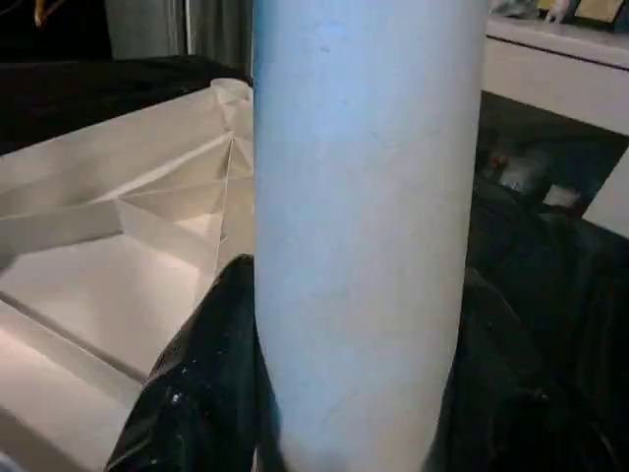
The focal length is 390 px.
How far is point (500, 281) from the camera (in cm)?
37.4
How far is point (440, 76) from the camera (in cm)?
6.3
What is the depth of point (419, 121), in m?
0.063
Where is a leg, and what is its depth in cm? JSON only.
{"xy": [364, 225], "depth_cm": 6.5}
